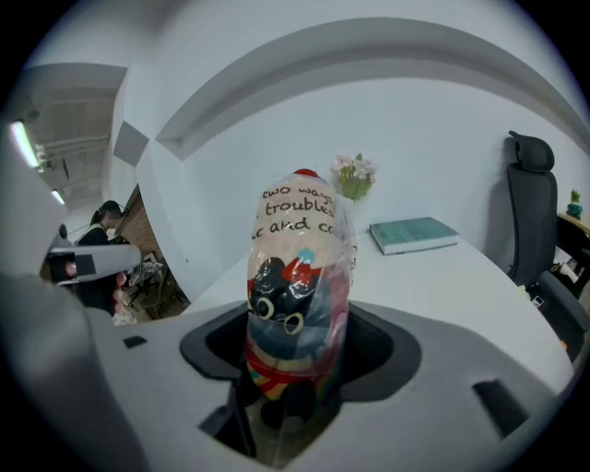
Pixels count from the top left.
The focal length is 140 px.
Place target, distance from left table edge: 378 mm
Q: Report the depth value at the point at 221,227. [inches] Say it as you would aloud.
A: twenty-nine inches
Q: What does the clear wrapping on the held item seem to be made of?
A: Thin, shiny plastic
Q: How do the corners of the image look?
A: The corners are dark, with a rounded fisheye-style vignette.
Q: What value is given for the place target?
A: 378 mm
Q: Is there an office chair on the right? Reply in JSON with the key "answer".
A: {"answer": "yes"}
